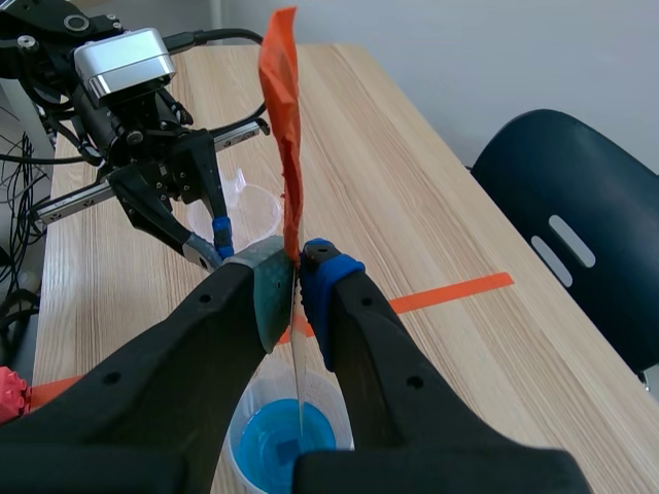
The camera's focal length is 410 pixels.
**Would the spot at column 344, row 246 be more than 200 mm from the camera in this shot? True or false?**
True.

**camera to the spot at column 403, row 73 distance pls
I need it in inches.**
Approximately 44.8 in.

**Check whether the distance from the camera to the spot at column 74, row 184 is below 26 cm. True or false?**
False.

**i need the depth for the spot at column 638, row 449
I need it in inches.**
Approximately 15.8 in.

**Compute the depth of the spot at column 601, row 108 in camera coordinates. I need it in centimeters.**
Approximately 93.2 cm.

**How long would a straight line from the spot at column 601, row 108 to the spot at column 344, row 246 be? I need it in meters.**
Approximately 0.804 m.

